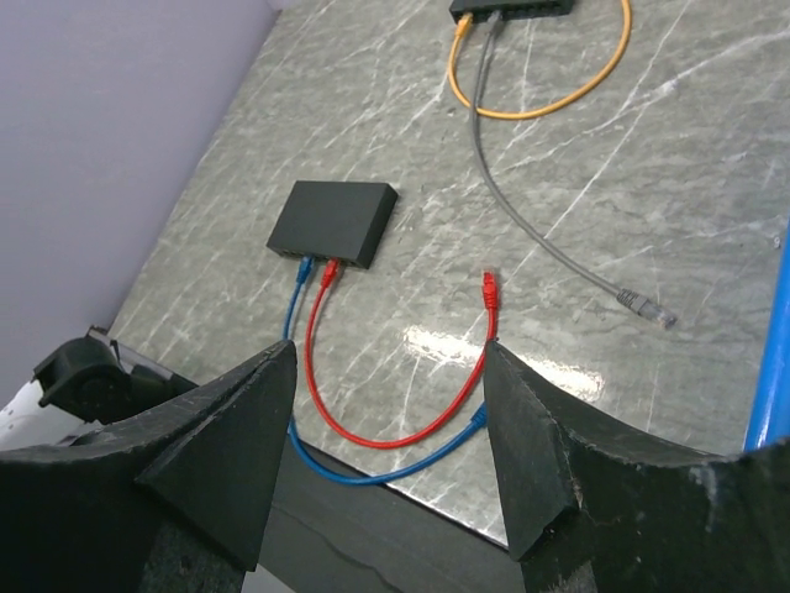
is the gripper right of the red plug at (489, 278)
no
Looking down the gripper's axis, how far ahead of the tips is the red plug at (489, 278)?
It's 22.3 centimetres.
